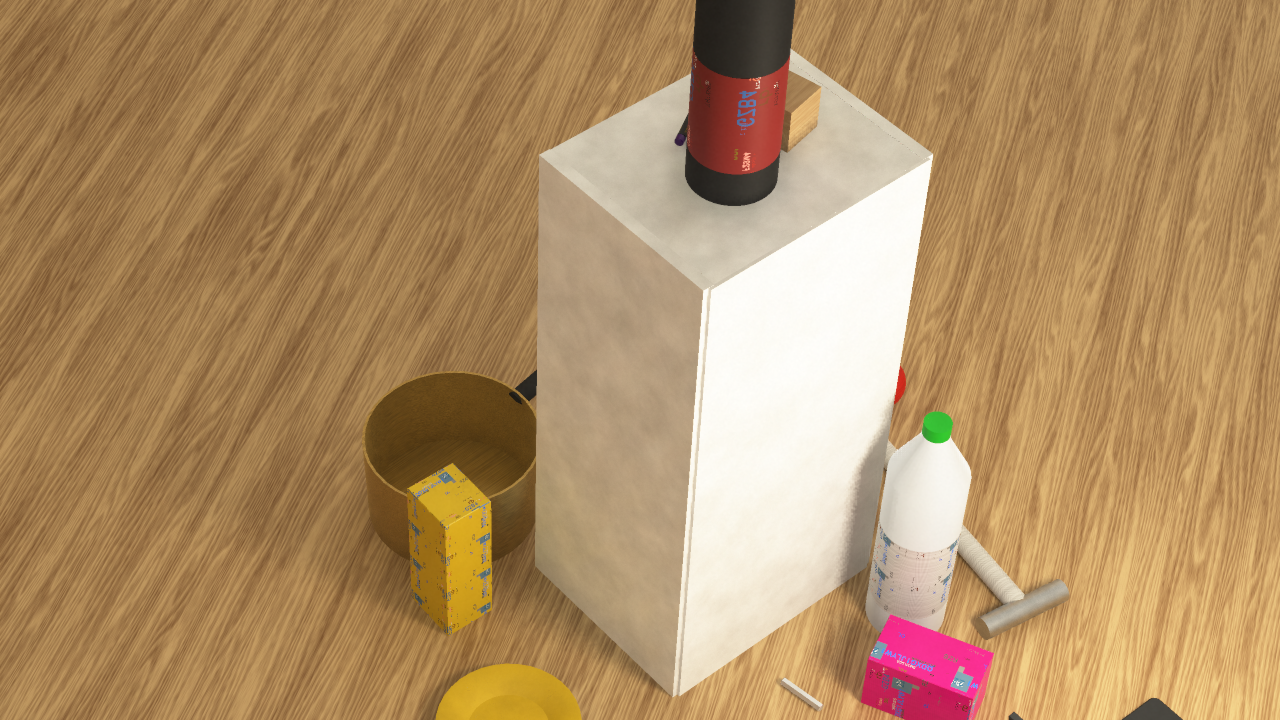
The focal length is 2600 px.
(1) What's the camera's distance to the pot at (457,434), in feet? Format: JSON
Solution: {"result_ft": 9.9}
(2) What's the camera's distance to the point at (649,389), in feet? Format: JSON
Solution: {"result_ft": 8.2}
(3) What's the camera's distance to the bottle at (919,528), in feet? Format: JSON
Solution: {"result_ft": 8.9}
